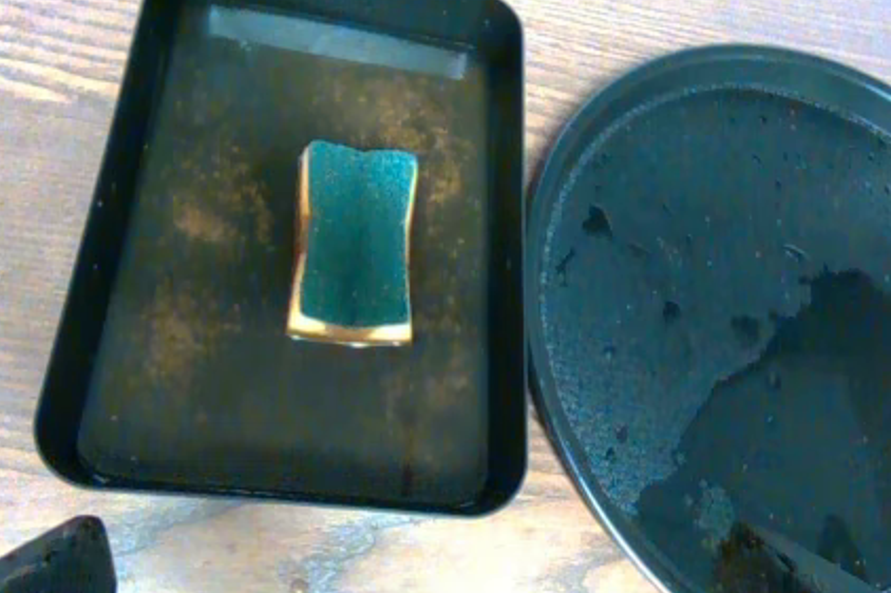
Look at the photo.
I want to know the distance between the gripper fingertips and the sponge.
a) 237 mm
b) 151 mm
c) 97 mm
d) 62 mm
a) 237 mm
